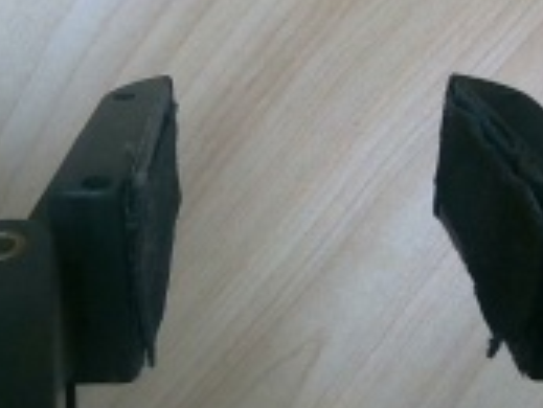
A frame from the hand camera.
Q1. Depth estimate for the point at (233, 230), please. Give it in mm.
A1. 192 mm.

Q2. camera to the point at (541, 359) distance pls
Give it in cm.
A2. 8.6 cm.

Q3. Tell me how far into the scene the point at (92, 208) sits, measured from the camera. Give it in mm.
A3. 79 mm.

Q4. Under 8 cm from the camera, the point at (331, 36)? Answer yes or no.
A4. No.

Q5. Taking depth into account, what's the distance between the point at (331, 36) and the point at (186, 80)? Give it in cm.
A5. 4.4 cm.

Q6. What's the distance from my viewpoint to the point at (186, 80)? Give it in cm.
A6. 19.2 cm.

